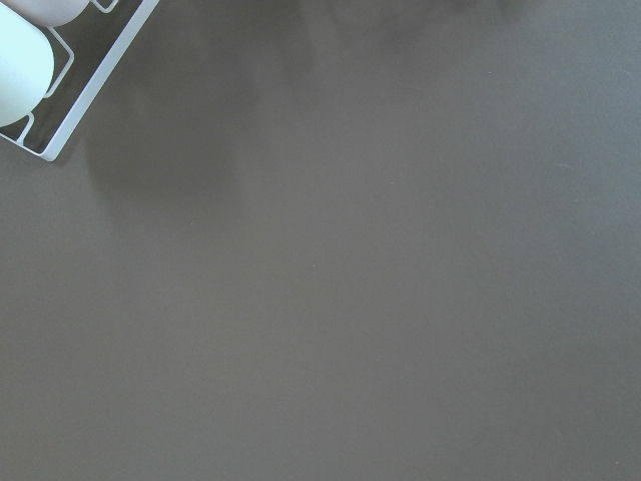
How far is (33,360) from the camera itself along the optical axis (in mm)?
350

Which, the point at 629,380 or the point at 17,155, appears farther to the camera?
the point at 17,155

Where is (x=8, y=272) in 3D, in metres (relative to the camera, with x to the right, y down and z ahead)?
(-0.244, 0.023, 0.363)

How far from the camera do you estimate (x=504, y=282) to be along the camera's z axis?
33.6cm

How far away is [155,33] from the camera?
389mm

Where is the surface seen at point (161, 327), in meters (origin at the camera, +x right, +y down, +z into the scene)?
(-0.119, 0.063, 0.347)

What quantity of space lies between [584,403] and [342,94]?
0.935ft

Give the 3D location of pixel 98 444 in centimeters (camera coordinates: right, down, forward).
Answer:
(-16.1, 14.6, 33.6)

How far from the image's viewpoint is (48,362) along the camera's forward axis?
0.349m

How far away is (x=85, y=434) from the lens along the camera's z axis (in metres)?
0.338

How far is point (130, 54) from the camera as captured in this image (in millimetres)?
387

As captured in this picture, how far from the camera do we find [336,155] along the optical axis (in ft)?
1.182

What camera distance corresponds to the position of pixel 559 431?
0.317 meters

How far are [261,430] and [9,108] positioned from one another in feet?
0.849

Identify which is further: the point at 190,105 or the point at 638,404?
the point at 190,105

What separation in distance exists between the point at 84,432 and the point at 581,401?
0.353 m

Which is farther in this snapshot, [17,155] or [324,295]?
[17,155]

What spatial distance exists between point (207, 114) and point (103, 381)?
0.717 feet

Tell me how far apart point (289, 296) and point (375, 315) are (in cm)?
6.4

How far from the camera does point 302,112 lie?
0.368 meters
